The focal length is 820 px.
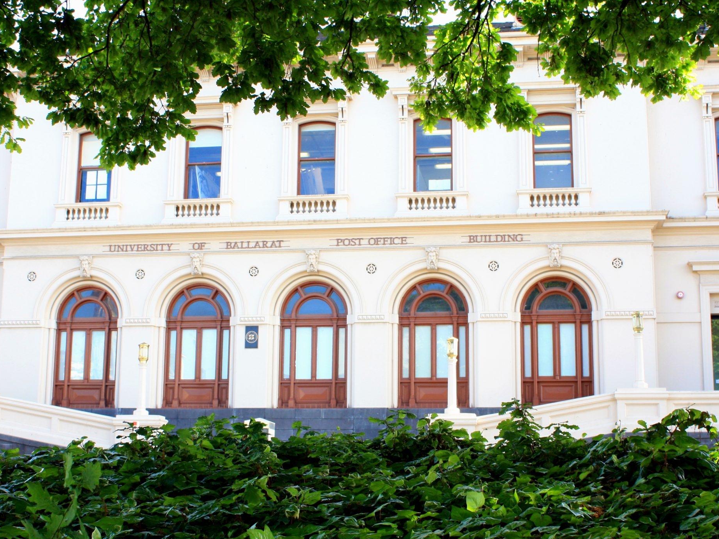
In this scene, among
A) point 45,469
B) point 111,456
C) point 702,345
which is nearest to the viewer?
point 45,469

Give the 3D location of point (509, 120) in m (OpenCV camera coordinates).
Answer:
(1.94, -1.93, 10.70)

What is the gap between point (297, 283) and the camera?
2323 centimetres

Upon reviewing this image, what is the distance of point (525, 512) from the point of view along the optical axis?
12.1ft

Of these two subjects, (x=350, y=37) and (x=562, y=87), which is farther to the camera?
(x=562, y=87)

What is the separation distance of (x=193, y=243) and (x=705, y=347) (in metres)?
14.3

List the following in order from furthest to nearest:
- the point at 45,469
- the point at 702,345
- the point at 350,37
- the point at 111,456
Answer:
the point at 702,345 → the point at 350,37 → the point at 111,456 → the point at 45,469

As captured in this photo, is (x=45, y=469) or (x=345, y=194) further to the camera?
(x=345, y=194)

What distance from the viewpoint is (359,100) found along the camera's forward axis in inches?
941

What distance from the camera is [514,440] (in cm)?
521

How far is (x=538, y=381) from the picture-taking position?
22.1m

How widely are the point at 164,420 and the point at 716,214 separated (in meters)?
15.5

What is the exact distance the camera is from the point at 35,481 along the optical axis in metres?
4.67

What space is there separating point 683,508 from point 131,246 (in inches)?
846

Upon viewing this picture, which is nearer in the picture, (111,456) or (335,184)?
(111,456)

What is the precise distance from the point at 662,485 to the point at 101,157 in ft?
26.6

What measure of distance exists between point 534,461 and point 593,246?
58.2 ft

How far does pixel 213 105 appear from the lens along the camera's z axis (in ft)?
80.1

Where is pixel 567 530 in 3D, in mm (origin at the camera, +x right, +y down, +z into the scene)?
(891, 1118, 3493)

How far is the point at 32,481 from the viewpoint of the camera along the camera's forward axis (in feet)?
15.2

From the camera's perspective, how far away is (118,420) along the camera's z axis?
61.2 ft

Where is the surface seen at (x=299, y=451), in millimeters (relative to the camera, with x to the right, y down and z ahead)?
(-376, 1144, 5146)

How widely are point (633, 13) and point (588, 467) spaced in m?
5.81
